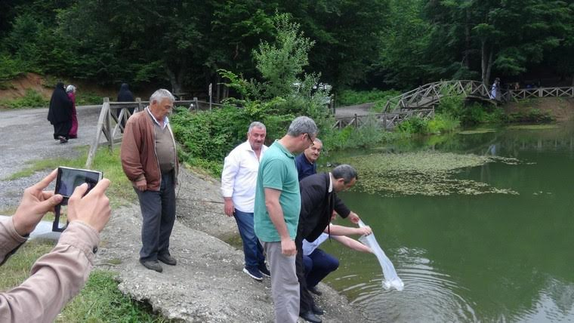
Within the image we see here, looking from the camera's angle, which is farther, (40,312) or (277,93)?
(277,93)

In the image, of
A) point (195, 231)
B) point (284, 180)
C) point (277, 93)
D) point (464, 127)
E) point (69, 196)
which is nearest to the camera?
point (69, 196)

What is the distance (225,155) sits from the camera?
1123 centimetres

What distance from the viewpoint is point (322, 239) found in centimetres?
459

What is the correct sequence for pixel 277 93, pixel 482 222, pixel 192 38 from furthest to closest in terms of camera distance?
pixel 192 38, pixel 277 93, pixel 482 222

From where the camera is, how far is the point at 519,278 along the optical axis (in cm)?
613

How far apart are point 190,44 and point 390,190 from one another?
10116mm

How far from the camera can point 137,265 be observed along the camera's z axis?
4254 millimetres

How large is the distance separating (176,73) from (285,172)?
19.2 meters

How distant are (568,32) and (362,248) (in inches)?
1181

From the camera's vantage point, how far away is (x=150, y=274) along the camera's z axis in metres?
4.10

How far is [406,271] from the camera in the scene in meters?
6.29

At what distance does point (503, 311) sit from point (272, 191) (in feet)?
11.5

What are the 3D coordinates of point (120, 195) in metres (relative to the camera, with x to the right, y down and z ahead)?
(-2.40, 0.50, 6.73)

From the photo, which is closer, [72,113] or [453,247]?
[453,247]

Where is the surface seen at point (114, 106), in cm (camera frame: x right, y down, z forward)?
(-343, -110, 928)

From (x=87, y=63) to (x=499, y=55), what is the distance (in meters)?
23.6

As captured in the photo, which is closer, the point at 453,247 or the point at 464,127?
the point at 453,247

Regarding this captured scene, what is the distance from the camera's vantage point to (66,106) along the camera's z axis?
393 inches

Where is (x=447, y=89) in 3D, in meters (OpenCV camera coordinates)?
(8.56, -3.85, 24.89)

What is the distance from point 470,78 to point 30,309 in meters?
32.1

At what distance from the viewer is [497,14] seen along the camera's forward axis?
88.5ft

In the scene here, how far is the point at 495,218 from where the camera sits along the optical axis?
868cm
